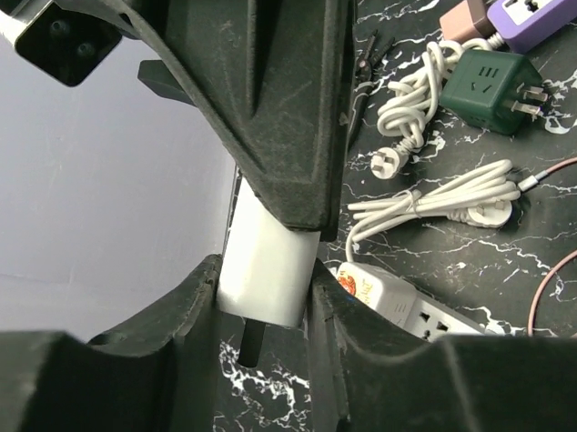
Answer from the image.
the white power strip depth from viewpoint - 374 mm
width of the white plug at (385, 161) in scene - 35 mm
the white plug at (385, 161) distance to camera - 424 mm
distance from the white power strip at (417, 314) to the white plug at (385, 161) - 162 mm
